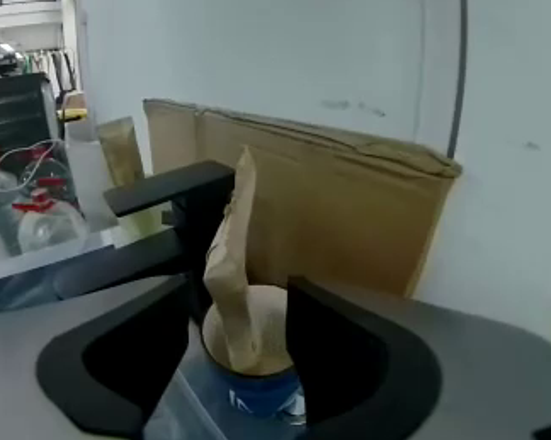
Operator: Guess how far the spot at (443, 131) is from the lens. Tell me briefly.
Robot: About 0.141 metres from the camera.
Operator: How much extra distance from the camera does the spot at (157, 155) have compared with the spot at (128, 169)? Answer in a sentence.
Robot: My estimate is 0.212 metres.
Operator: depth of the spot at (45, 9)
Answer in a sentence.
Robot: I'd say 2.428 metres.
Operator: Which of the spot at (279, 162) and the spot at (386, 50) is at the front, depth-wise? Answer in a sentence.
Robot: The spot at (386, 50) is closest.
Operator: Compute the depth of the spot at (354, 213) in camera coordinates. Tell me briefly.
Robot: Maybe 0.189 metres.
